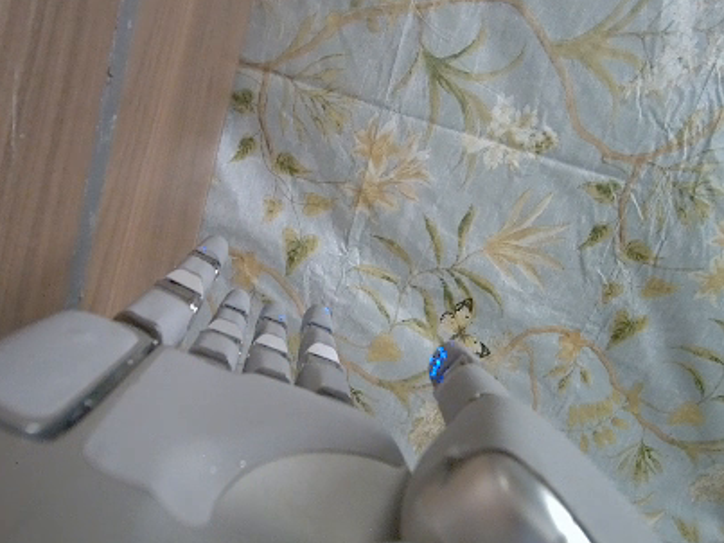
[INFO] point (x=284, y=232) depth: 19in.
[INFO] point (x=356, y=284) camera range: 20in.
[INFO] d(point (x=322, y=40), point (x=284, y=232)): 8in.
